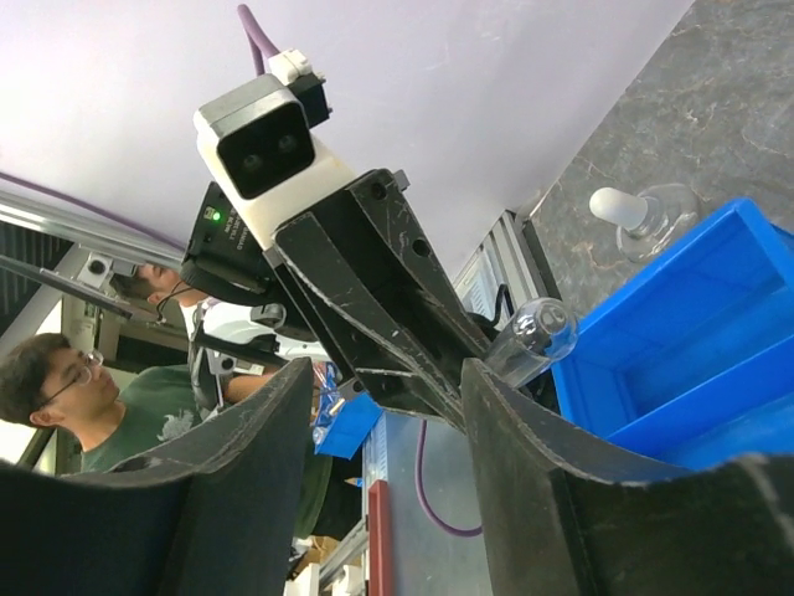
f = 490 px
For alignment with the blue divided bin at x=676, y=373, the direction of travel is right.
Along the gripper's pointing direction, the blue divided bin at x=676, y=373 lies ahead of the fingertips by 5.3 inches.
